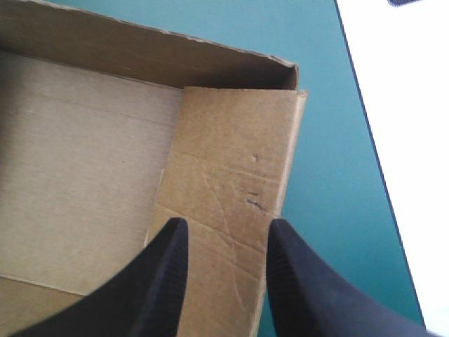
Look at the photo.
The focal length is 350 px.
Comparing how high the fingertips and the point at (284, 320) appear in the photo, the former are higher.
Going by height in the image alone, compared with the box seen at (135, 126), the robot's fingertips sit lower.
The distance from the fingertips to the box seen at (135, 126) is 19 cm.
